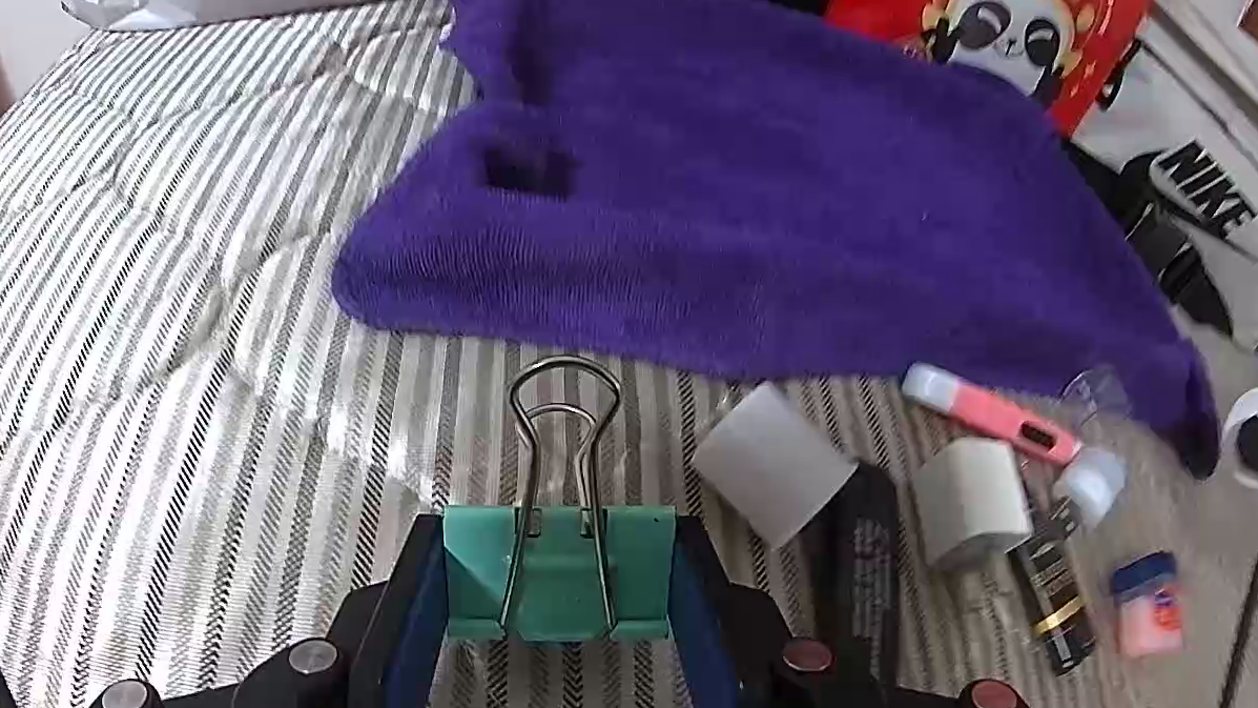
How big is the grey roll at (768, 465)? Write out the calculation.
Physical span ≈ 2.7 cm
Edge pixels: (730, 506), (810, 422)
Span in the image = √((810 − 730)² + (506 − 422)²) = 116 px
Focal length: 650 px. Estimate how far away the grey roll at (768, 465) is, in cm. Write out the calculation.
Distance = focal length × physical span ÷ span in the image = 650 × 2.7 ÷ 116 = 15.1 cm
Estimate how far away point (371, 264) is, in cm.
16.7
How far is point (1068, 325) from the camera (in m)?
0.176
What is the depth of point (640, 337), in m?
0.174
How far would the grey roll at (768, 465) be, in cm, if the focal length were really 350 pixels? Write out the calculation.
Distance = focal length × physical span ÷ span in the image = 350 × 2.7 ÷ 116 = 8.1 cm
